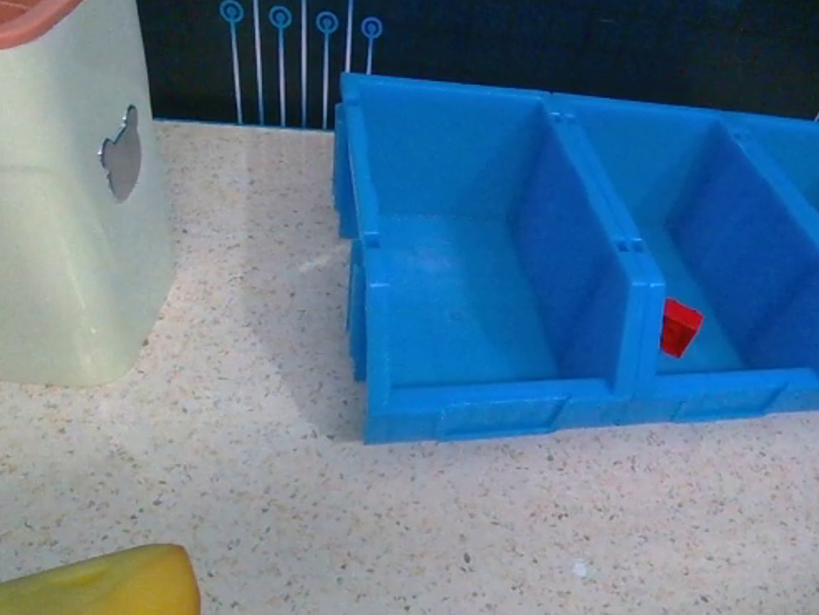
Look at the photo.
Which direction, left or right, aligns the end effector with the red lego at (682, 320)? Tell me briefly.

Should be right.

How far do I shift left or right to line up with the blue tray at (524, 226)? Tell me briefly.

0.3 in to the right, more or less.

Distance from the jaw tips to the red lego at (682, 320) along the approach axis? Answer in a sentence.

It's 14.0 in.

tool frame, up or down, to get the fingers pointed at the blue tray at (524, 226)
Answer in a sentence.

Move down.

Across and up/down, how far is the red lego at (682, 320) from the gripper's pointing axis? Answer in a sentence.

Move 4.7 in to the right and 4.8 in down.

